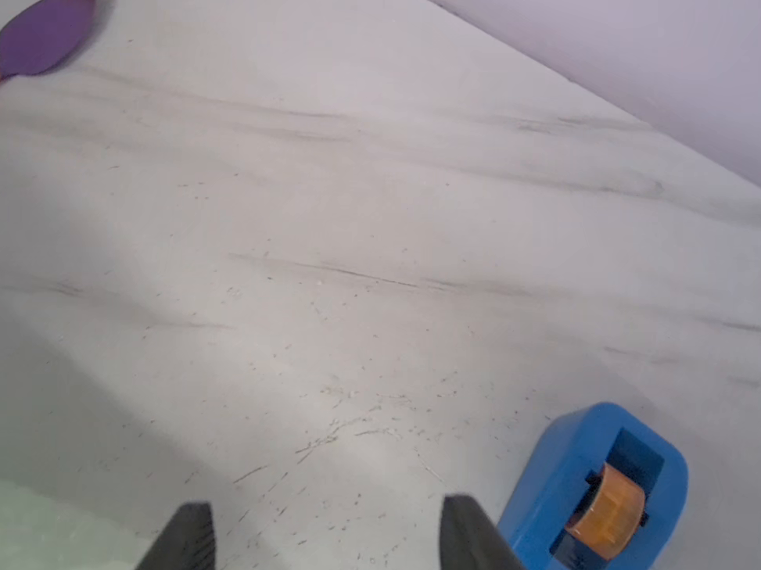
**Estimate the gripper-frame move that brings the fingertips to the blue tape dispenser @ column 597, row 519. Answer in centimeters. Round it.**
12 right, then 13 down, then 10 forward

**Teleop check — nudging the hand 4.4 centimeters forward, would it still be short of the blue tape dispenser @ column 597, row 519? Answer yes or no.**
Yes

